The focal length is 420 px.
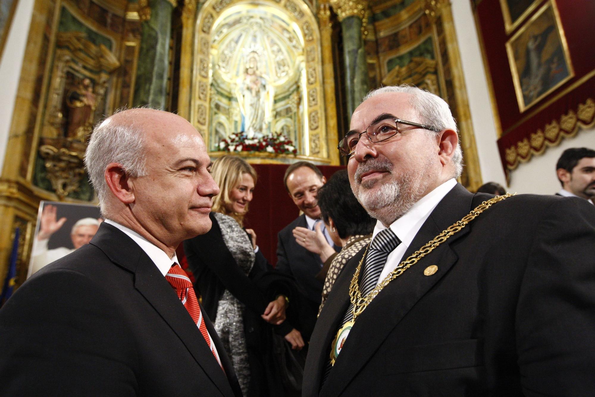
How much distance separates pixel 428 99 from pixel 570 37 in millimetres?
5456

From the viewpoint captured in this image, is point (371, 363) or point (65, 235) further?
point (65, 235)

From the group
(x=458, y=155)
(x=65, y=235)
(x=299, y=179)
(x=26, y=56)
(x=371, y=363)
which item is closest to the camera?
(x=371, y=363)

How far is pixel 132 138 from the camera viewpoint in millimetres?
1192

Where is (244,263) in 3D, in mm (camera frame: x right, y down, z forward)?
(-282, 340, 2193)

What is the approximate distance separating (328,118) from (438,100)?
8.52 metres

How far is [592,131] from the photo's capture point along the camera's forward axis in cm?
488

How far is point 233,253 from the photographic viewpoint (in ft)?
7.04

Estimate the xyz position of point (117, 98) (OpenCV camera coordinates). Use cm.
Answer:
(-386, -215, 892)

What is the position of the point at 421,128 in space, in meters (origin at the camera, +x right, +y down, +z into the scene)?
(0.39, -0.22, 1.32)

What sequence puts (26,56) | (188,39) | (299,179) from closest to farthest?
(299,179) < (26,56) < (188,39)

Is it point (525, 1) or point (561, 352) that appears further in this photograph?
point (525, 1)

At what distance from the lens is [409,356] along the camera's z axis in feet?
2.93

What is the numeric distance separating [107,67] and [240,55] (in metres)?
3.92

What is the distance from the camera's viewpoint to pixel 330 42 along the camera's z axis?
10.4m

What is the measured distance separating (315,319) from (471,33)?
7.55 metres

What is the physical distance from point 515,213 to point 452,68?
819cm

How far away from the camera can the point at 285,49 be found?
457 inches

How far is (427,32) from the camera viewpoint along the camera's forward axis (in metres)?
9.57

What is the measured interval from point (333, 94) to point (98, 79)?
5.19 m

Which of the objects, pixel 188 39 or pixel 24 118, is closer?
pixel 24 118

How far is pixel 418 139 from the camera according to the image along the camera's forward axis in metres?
1.31

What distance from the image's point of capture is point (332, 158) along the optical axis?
9.37m
